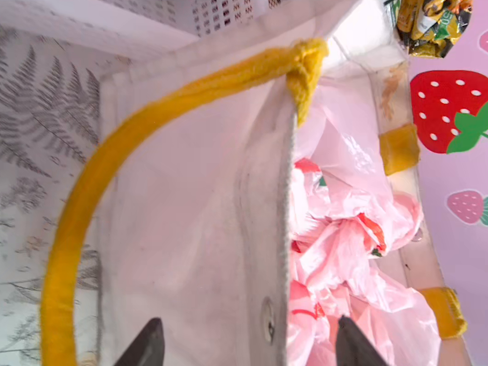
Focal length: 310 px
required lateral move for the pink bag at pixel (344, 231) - right
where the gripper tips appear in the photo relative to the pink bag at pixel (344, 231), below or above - below
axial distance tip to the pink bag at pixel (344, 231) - 4 inches
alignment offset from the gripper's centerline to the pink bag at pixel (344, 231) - right 3 inches, down 2 inches
